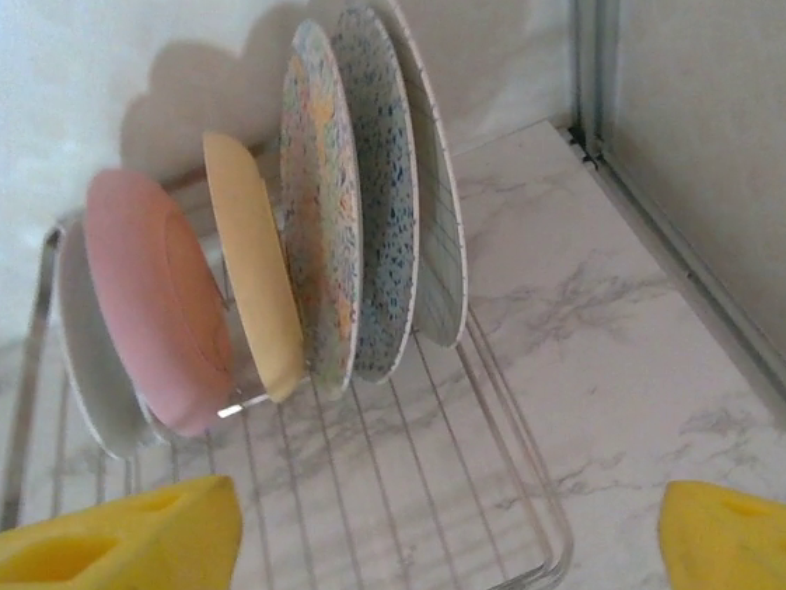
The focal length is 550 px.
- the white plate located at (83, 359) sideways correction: 22.3 centimetres to the left.
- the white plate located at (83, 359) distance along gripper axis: 21.3 centimetres.
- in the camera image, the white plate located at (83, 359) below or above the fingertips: Above.
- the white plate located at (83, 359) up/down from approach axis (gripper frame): 10.3 centimetres down.
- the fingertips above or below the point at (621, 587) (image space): Above.
